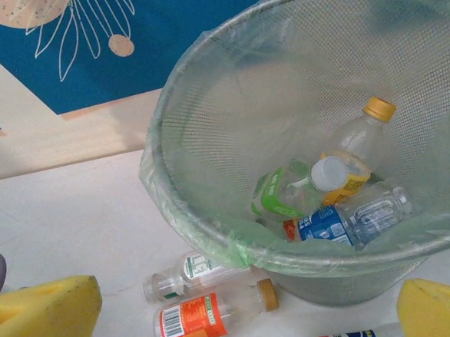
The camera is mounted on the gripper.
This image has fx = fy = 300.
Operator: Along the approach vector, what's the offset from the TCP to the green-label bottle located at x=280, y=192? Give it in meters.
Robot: Close to 0.231 meters.
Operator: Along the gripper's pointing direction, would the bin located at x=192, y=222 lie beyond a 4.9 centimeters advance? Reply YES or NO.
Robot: YES.
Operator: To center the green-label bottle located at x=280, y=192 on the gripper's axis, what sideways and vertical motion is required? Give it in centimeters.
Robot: Move the gripper 3.7 centimeters to the right and 8.9 centimeters down.
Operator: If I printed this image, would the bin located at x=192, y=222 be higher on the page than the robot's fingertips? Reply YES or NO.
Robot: YES.
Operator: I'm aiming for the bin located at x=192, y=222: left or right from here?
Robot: Left, judging by the image.
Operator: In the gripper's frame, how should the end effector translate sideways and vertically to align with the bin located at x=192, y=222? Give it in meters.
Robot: To center the bin located at x=192, y=222 on the tool axis, the gripper moves 0.033 meters to the left and 0.027 meters down.
